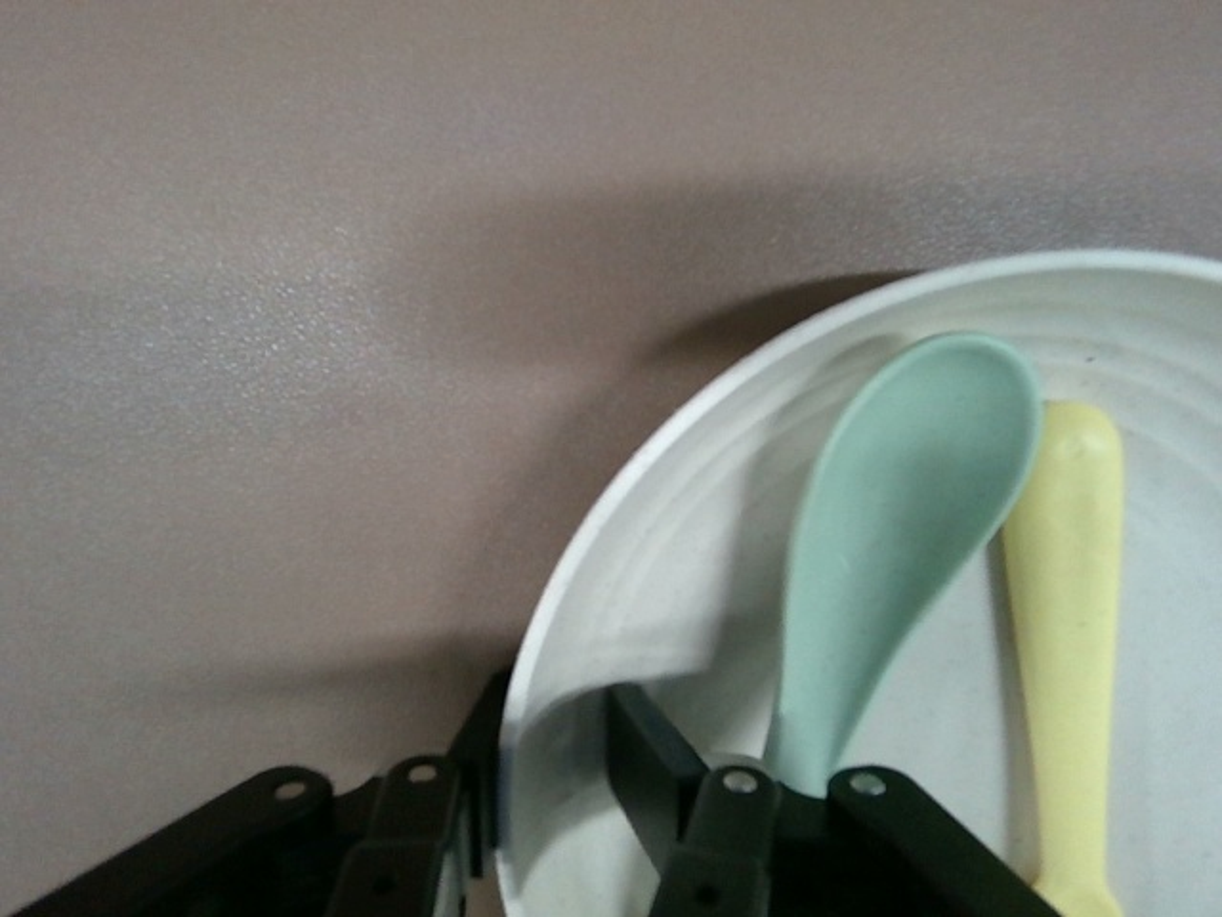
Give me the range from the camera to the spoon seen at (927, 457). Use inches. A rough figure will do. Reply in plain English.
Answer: In camera coordinates, the spoon seen at (927, 457) has a depth of 5 inches.
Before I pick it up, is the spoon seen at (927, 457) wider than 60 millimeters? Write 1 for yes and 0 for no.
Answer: 0
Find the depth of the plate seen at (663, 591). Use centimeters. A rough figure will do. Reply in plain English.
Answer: Along the camera's viewing axis, the plate seen at (663, 591) is 14 centimeters out.
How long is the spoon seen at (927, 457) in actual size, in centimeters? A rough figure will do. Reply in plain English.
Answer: The actual length of the spoon seen at (927, 457) is close to 7 centimeters.
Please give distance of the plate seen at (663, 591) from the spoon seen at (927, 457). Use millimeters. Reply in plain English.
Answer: From the plate seen at (663, 591) to the spoon seen at (927, 457) it is 53 millimeters.
